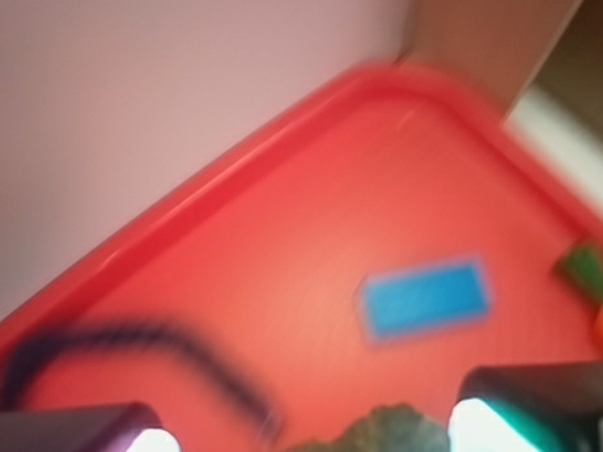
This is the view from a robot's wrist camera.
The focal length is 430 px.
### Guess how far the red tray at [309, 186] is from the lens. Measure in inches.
10.5 in

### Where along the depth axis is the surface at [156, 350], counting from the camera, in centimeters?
24.3 cm

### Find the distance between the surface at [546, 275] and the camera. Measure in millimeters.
231 mm

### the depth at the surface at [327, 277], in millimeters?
246 mm

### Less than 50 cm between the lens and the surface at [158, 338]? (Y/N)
Y

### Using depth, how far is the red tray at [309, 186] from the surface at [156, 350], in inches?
5.2 in

